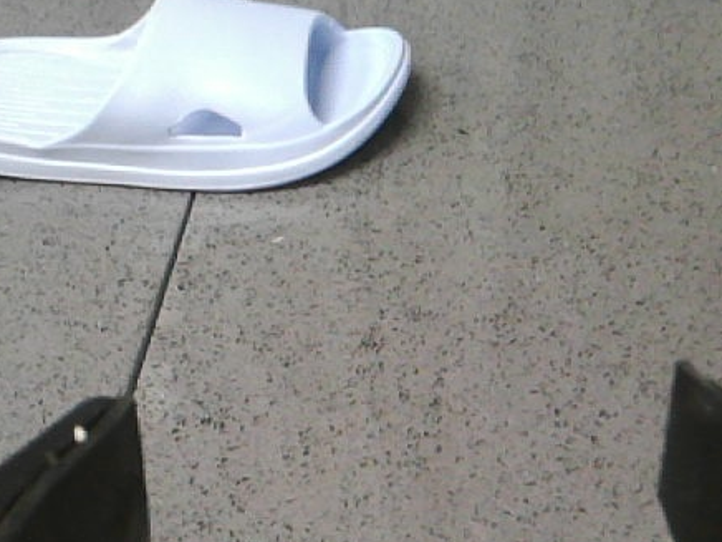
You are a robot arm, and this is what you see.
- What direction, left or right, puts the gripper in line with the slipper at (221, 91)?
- It's left for the slipper at (221, 91).
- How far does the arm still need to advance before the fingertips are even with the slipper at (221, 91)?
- Around 0.26 m to go.
